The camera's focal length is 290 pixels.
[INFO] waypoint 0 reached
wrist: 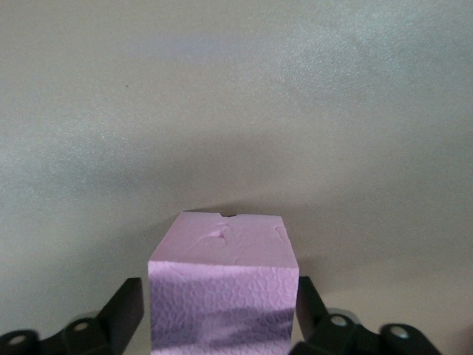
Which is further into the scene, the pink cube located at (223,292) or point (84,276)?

Point (84,276).

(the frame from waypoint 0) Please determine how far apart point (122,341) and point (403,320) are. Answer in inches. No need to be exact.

Approximately 7 in.

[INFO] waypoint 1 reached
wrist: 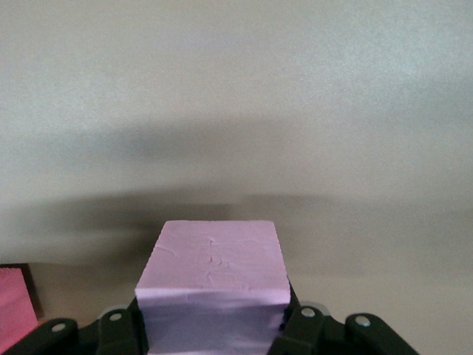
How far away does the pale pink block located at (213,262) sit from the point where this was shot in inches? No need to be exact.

Approximately 5 in.

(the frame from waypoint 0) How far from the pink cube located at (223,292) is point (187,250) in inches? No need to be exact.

Approximately 1 in.

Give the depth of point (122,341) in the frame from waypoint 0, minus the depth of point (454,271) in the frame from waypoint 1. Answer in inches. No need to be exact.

-4 in.

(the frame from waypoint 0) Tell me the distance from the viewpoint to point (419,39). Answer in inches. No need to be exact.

Approximately 6 in.

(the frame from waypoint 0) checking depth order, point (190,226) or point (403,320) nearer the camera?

Point (190,226).

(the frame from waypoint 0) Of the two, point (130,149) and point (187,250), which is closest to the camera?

Point (187,250).

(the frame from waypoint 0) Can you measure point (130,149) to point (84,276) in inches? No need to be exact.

Approximately 4 in.

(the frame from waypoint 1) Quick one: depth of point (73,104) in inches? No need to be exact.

Approximately 9 in.

